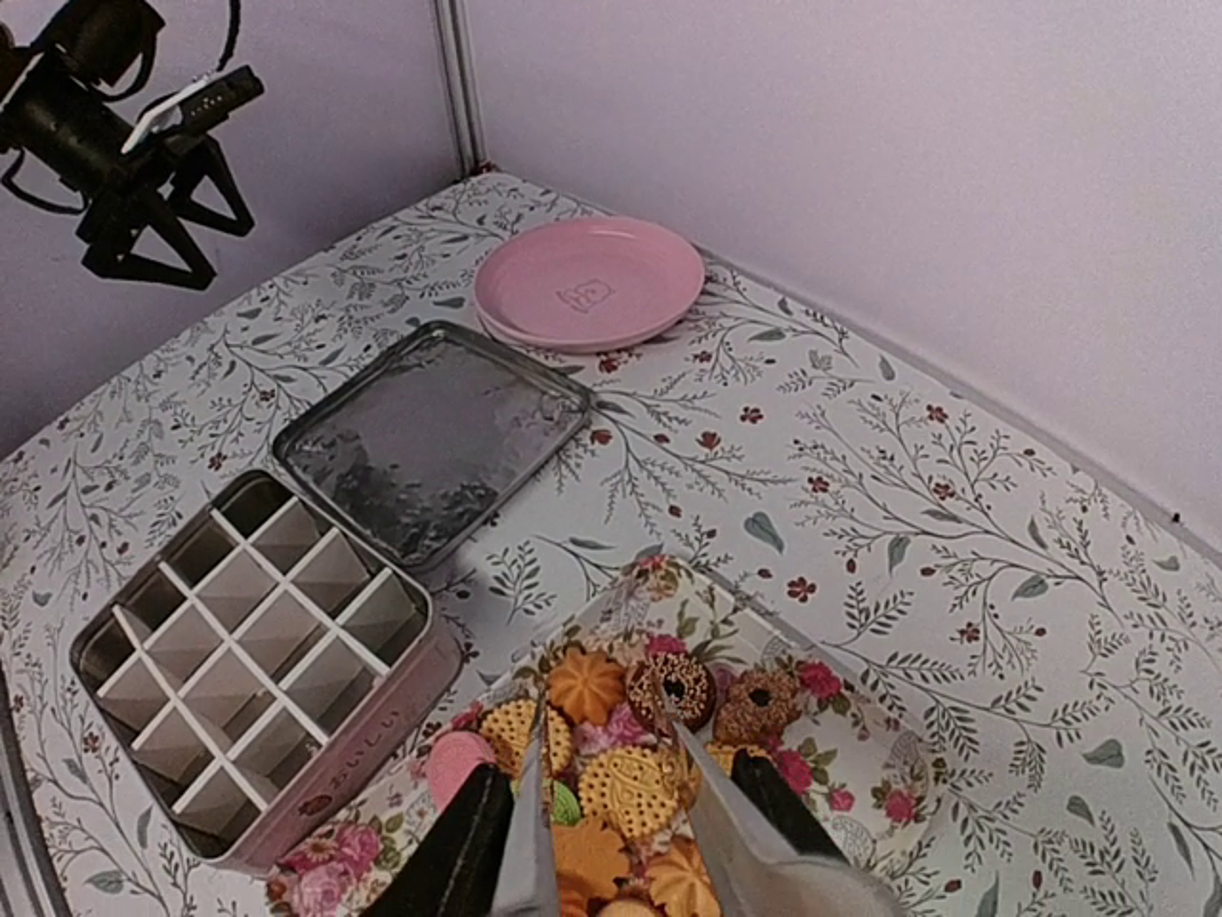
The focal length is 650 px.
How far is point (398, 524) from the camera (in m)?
0.401
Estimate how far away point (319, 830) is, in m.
0.262
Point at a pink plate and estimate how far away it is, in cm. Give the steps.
Location: (592, 285)
Endpoints: (476, 285), (701, 285)
Size in the image = 701 - 476 = 225 px
Actual size ≈ 19.4 cm
Depth = focal length · actual size / size in the image = 650 · 19.4 / 225 = 56.0 cm
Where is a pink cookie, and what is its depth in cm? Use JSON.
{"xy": [443, 763], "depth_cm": 28.6}
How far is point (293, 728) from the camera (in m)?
0.289
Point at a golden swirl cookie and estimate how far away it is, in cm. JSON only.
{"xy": [625, 791], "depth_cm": 27.8}
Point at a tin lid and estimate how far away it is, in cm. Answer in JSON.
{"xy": [426, 440], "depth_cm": 45.1}
